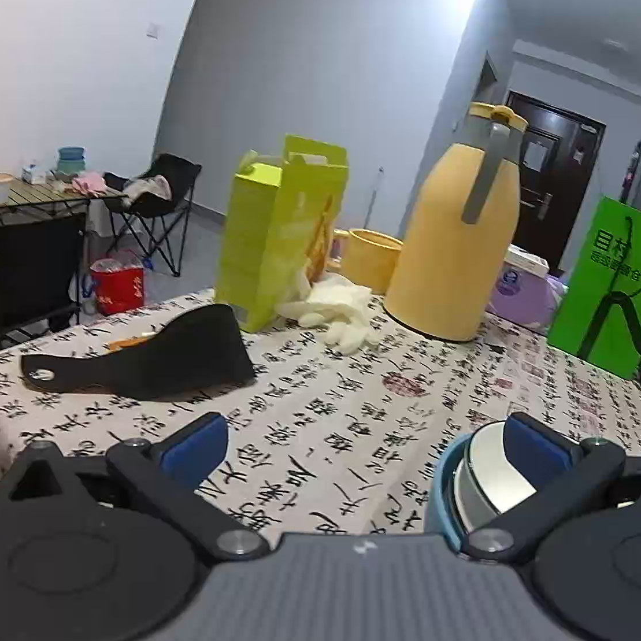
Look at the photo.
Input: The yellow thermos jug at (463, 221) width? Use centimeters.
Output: 14.0 centimeters
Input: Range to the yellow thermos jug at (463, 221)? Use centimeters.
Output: 53.2 centimeters
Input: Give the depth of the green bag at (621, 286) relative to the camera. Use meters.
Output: 0.656 meters
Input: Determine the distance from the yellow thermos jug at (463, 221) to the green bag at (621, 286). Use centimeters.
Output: 34.9 centimeters
